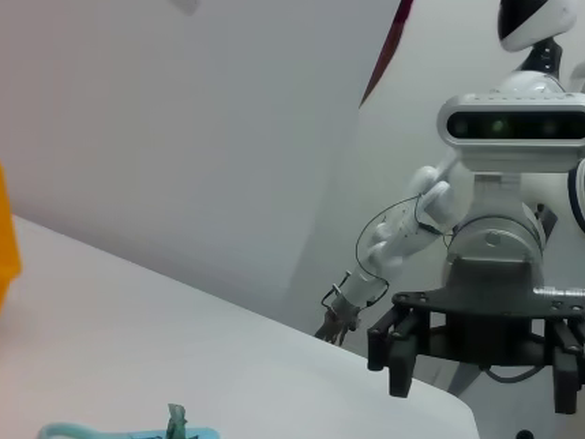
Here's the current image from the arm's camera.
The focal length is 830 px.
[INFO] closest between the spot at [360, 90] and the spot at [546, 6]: The spot at [360, 90]
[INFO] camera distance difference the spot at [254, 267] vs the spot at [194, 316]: 0.115 m
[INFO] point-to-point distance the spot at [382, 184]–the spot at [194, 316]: 1.757 m
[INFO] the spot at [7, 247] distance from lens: 0.518 m
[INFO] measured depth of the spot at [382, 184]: 2.452 m
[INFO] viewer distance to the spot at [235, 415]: 0.584 m
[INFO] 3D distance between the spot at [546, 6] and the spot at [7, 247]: 1.613 m
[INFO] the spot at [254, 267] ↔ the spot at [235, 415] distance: 0.286 m
